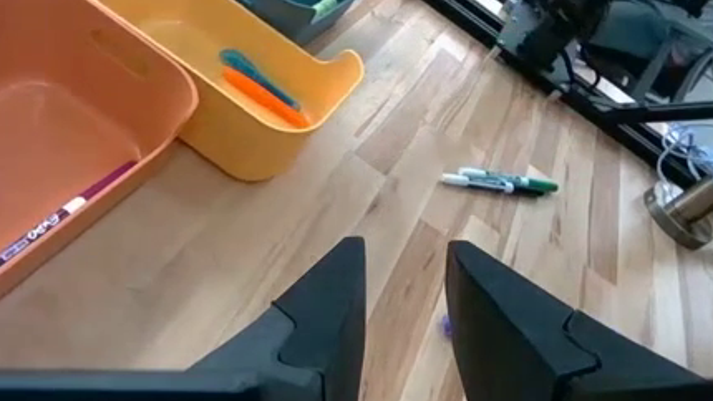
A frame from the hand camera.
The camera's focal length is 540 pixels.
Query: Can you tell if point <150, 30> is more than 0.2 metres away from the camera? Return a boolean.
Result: true
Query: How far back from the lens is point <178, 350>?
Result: approximately 0.322 metres
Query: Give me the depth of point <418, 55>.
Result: approximately 0.669 metres
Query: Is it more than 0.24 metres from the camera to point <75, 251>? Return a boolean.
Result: true
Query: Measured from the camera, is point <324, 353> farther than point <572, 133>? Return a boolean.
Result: false
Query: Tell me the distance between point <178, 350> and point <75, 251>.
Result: approximately 0.087 metres
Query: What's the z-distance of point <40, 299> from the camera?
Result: approximately 0.304 metres
